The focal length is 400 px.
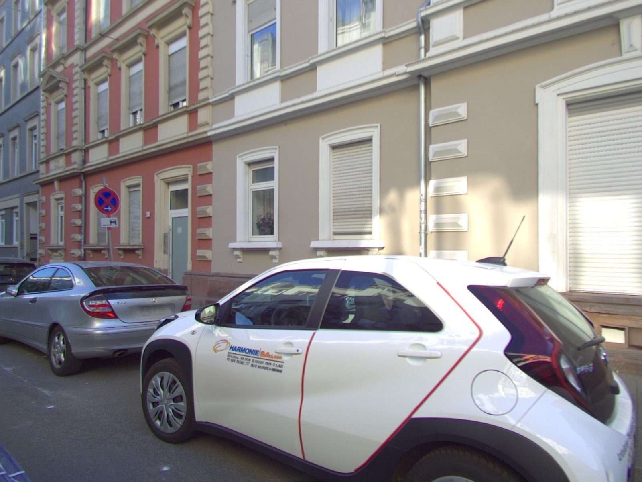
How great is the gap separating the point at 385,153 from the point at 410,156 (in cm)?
44

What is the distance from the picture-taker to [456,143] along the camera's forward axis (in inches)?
235

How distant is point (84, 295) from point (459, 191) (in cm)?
526

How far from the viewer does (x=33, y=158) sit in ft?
58.6

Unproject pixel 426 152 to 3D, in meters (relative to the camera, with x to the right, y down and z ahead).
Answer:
(1.66, -1.36, 6.42)

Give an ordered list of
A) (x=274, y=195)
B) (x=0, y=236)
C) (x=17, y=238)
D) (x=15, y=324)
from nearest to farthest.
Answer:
(x=15, y=324) → (x=274, y=195) → (x=17, y=238) → (x=0, y=236)

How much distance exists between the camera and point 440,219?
611 centimetres

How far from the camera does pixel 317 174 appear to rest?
7.82 metres

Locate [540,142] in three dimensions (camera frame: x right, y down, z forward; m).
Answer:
(2.88, -1.26, 5.40)

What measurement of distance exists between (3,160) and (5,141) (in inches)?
38.9

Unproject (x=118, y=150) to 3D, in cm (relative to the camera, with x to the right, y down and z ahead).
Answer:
(-654, -284, 1261)

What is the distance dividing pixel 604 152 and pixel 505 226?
1430 millimetres

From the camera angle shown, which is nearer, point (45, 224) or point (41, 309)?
point (41, 309)

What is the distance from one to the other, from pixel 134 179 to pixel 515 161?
10.6m

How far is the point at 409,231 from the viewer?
6.65 metres

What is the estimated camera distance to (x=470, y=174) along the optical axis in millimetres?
5909

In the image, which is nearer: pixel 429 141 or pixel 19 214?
pixel 429 141

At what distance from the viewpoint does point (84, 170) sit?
45.2ft

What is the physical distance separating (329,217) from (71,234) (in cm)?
1151

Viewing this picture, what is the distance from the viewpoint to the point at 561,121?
17.4 ft

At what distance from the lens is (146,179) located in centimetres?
1161

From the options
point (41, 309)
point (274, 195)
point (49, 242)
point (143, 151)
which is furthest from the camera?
point (49, 242)

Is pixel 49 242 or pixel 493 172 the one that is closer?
pixel 493 172
